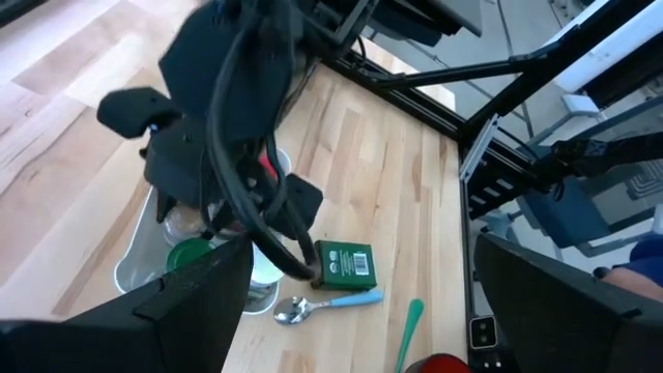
From the fingertips, how far forward (along the gripper axis) is the green spoon handle, in inches? Number only.
Answer: 11.6
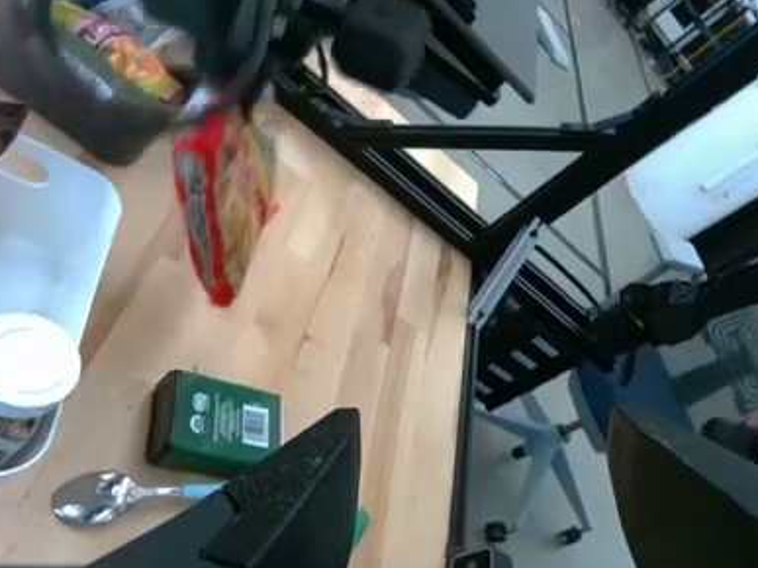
From the fingertips, how far forward (along the gripper axis) is the spoon, in inches? Number only.
Answer: 8.2
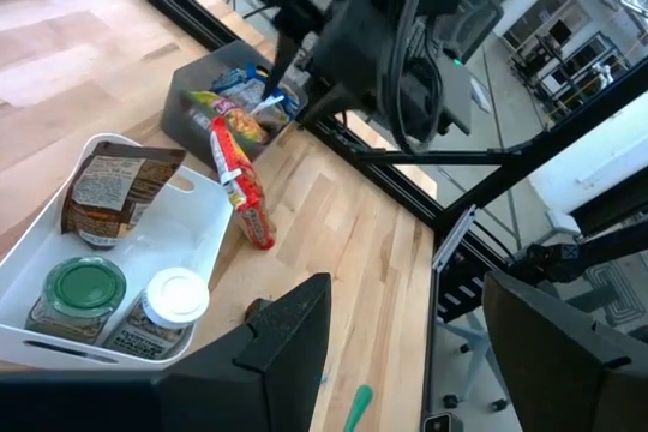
From the fingertips, how far forward (along the gripper axis) is the packet at (124,173), in inches? Number only.
Answer: 9.3
